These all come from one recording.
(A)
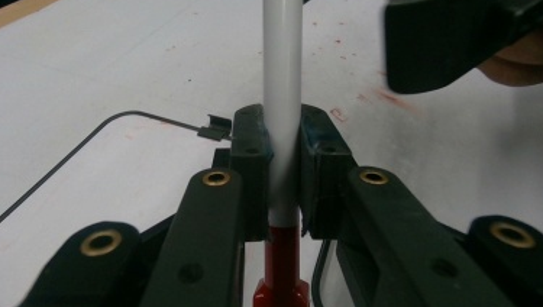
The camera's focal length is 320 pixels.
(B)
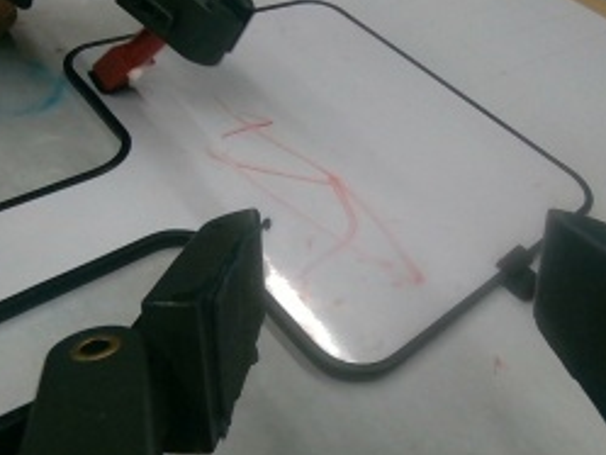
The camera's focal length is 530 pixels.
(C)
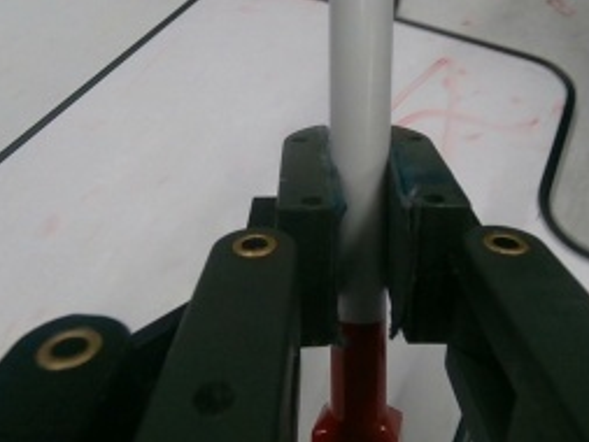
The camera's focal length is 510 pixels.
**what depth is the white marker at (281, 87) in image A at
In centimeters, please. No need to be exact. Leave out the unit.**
7

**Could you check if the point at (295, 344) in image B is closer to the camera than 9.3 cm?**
No

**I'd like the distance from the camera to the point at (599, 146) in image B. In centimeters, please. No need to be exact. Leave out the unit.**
26

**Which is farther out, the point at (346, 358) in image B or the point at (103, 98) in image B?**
point at (103, 98) in image B

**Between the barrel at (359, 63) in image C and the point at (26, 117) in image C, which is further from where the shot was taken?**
point at (26, 117) in image C

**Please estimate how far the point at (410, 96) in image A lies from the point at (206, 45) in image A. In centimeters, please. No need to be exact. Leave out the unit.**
18

